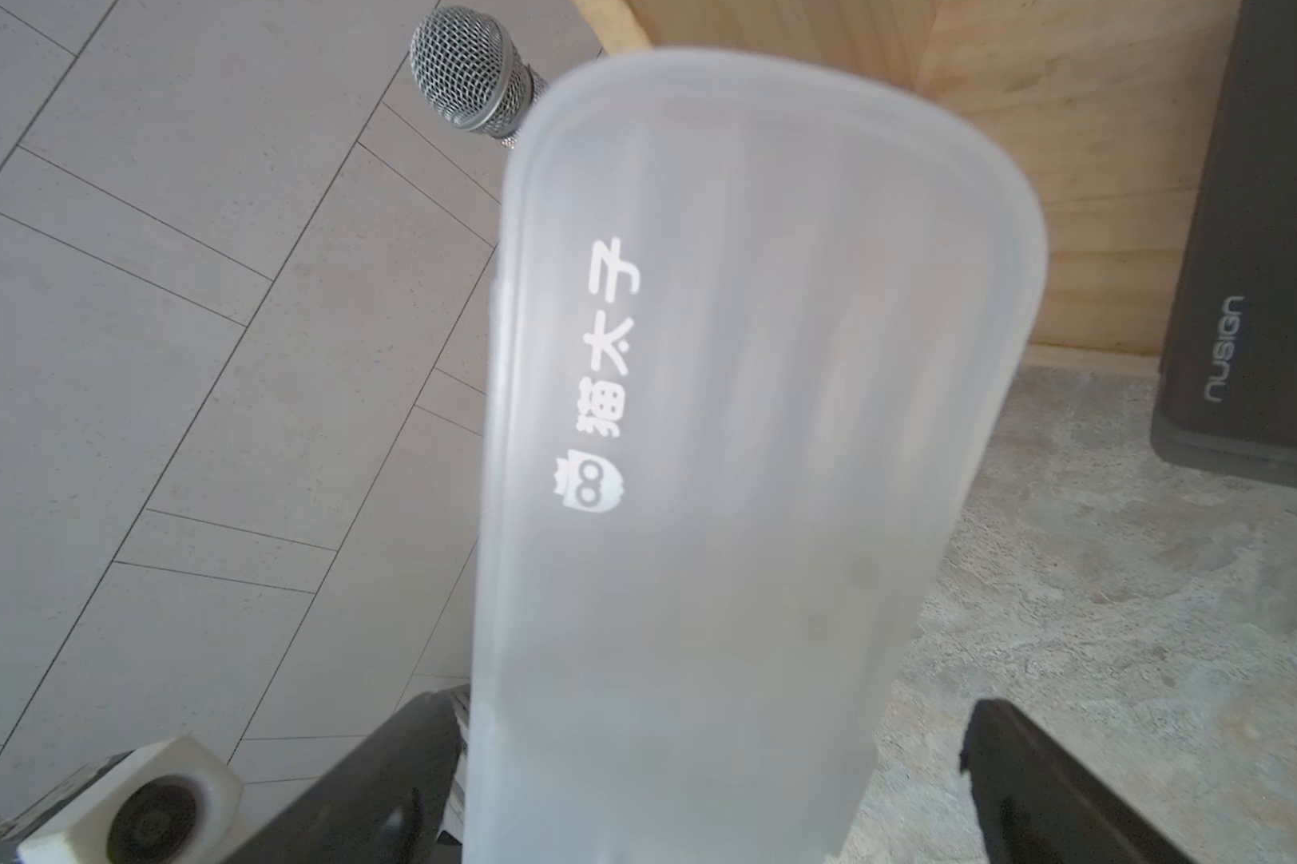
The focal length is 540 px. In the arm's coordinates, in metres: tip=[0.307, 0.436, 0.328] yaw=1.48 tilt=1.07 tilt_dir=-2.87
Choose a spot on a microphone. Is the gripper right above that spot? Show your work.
Microphone: at (478, 83)
Going straight down, the gripper lands at: (992, 728)
Gap right in the picture ≈ -0.118 m
Gap up in the picture ≈ 0.248 m
Picture right, in the arm's axes = (cos(yaw), sin(yaw)) = (cos(1.48), sin(1.48)) = (0.091, 0.996)
Picture up, in the arm's axes = (-sin(yaw), cos(yaw)) = (-0.996, 0.091)
Move = gap right × picture right + gap up × picture up = -0.118 × (0.091, 0.996) + 0.248 × (-0.996, 0.091) = (-0.258, -0.095) m
Target = tip + move = (0.307, 0.436) + (-0.258, -0.095) = (0.049, 0.341) m
Distance to move = √((-0.258)² + (-0.095)²) = 0.275 m
Lined up (within 0.02 m)? 0.275 ≥ 0.02, so no
